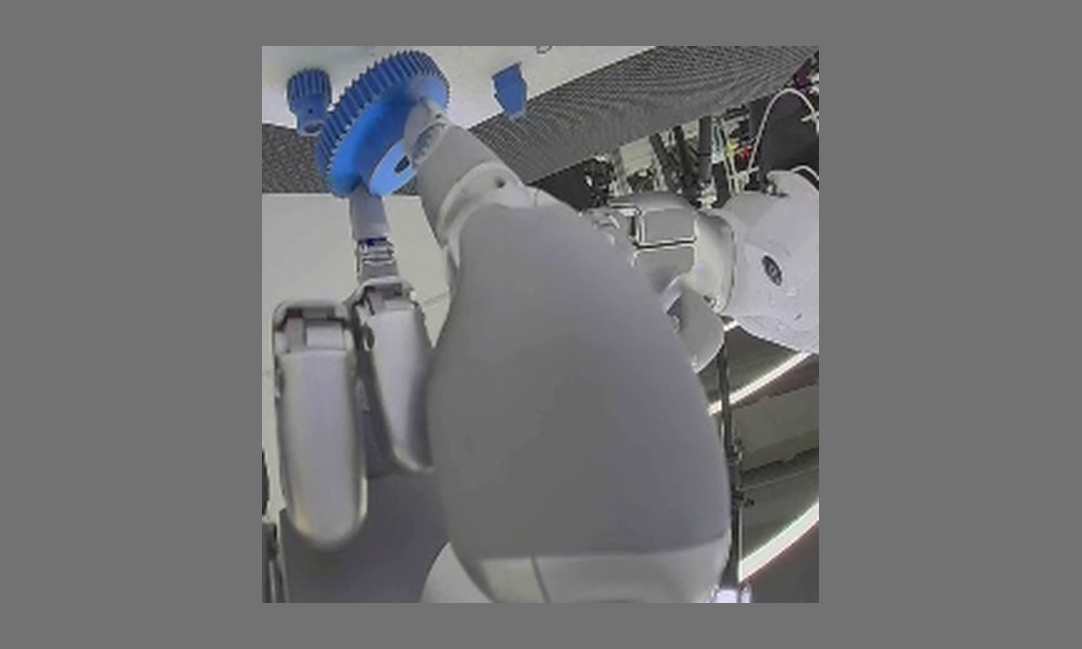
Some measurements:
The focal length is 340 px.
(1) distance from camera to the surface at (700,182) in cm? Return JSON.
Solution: {"estimate_cm": 68.0}
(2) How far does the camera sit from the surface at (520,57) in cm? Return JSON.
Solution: {"estimate_cm": 18.0}
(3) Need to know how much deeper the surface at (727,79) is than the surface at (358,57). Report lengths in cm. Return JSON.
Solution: {"estimate_cm": 23.6}
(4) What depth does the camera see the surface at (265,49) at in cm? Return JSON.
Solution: {"estimate_cm": 8.3}
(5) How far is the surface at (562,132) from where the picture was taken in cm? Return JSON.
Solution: {"estimate_cm": 38.3}
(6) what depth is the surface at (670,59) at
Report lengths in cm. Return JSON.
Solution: {"estimate_cm": 25.7}
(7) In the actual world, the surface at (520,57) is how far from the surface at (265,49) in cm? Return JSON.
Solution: {"estimate_cm": 14.4}
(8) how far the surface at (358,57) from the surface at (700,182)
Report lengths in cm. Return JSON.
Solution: {"estimate_cm": 72.2}
